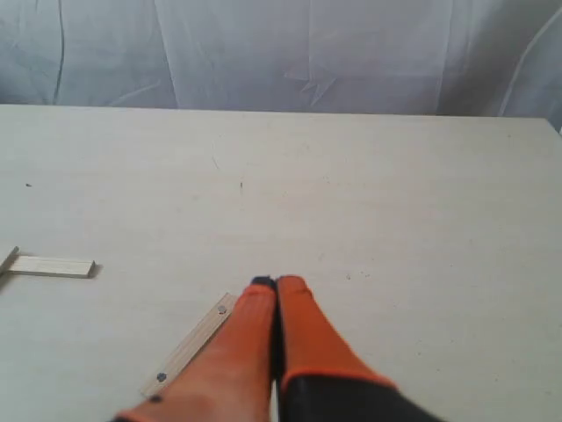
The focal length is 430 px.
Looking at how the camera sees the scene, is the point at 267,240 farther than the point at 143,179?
No

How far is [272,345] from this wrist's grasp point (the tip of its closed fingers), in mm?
27

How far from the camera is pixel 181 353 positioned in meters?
0.375

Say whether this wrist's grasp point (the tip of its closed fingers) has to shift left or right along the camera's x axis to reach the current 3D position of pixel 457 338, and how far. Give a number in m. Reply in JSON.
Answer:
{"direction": "right", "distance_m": 0.157}

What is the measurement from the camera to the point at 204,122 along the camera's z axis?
27.16 inches

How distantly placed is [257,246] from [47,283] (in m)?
0.213

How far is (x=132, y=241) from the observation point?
0.482 metres

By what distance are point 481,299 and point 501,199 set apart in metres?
0.169

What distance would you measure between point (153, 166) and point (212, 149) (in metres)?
0.087

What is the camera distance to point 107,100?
0.873 meters

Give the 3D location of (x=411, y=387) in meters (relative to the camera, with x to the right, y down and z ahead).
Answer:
(0.107, 0.157, 0.353)

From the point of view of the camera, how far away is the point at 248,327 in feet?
0.288

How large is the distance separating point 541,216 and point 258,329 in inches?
20.62

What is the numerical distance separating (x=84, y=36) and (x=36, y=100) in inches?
8.20

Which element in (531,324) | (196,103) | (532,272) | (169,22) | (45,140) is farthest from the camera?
(196,103)

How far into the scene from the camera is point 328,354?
78mm

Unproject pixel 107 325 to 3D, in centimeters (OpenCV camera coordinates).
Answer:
(-15.7, 12.1, 39.8)

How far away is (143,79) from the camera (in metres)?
0.828

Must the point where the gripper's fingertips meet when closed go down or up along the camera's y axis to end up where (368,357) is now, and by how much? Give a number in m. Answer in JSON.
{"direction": "down", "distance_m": 0.109}

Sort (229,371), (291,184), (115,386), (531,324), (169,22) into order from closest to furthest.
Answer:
(229,371), (115,386), (531,324), (291,184), (169,22)

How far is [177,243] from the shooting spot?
1.573ft

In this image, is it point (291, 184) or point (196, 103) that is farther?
point (196, 103)

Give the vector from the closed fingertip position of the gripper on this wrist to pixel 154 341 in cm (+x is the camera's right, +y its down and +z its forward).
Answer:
(-11.0, 9.9, 26.5)

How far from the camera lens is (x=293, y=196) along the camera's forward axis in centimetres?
54.2

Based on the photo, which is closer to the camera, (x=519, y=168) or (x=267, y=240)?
(x=267, y=240)

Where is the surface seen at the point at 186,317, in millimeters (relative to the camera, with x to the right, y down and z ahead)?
(-86, 116, 405)

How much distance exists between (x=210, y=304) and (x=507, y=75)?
2.070ft
